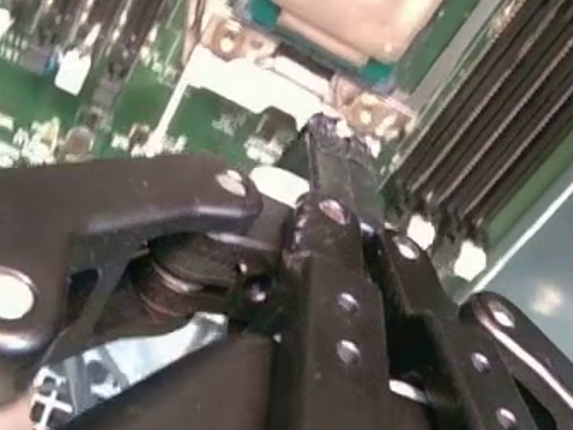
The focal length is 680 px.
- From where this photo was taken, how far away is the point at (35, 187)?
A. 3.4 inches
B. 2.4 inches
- A. 3.4 inches
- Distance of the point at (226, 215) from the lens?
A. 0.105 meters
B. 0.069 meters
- A. 0.105 meters
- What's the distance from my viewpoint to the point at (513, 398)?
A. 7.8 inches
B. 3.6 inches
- B. 3.6 inches
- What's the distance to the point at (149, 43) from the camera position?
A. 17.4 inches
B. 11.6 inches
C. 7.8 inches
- C. 7.8 inches
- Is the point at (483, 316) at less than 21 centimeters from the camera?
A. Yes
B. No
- A. Yes
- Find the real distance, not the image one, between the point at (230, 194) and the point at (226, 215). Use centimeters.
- 0.5 centimeters.
